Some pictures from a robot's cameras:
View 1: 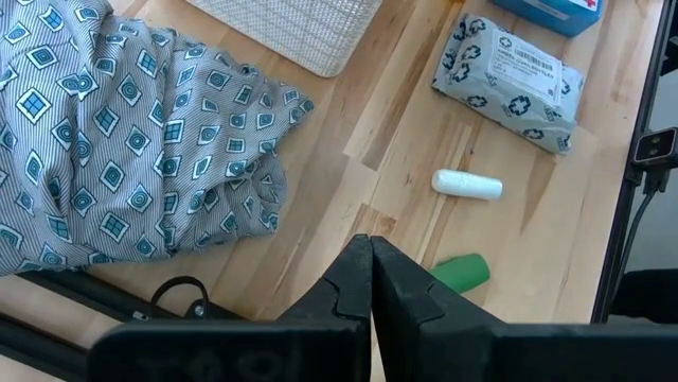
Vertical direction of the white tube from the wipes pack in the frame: down
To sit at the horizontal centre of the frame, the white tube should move left.
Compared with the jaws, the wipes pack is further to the right in the image.
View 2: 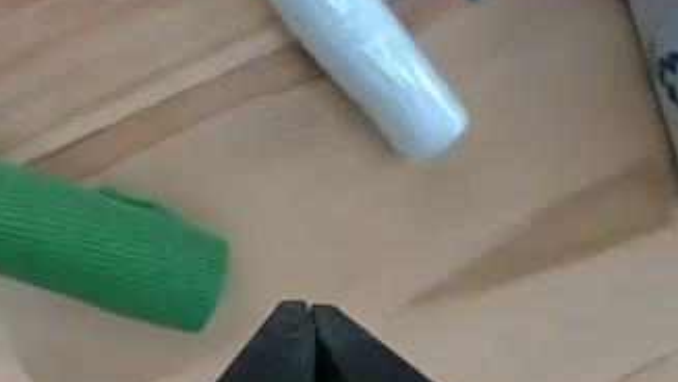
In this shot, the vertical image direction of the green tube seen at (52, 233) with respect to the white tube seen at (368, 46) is down.
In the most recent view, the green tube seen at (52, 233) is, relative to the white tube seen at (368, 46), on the left.
